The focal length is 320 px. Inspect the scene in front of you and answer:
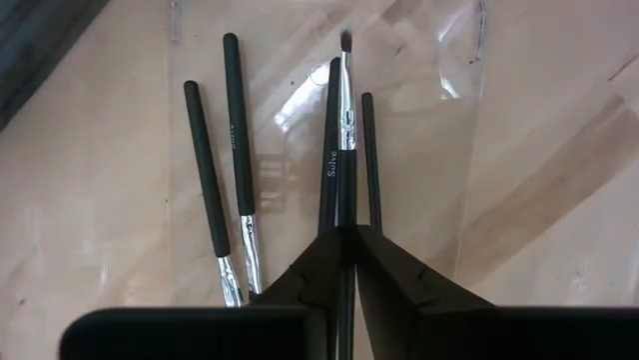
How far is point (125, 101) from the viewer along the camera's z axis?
16.1 cm

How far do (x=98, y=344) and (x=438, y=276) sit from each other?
0.061m

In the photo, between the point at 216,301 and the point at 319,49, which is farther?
the point at 216,301

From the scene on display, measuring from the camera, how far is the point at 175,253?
0.173 m

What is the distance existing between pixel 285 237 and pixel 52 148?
130mm

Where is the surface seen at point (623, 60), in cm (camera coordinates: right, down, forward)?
(13.6, -5.5, 14.4)

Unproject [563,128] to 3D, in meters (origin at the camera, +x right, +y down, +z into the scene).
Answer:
(0.114, -0.026, 0.151)

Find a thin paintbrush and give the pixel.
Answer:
[344,131]

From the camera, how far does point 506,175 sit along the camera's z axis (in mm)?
156

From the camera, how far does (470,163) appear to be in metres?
0.156

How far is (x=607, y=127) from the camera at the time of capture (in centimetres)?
14.9

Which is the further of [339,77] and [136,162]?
[136,162]

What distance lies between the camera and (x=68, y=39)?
0.155 meters

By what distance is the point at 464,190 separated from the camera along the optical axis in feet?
0.518

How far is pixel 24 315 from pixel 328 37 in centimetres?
22.9

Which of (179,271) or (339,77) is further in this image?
(179,271)

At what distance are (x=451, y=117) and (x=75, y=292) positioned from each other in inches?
8.76

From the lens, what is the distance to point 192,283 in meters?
0.175
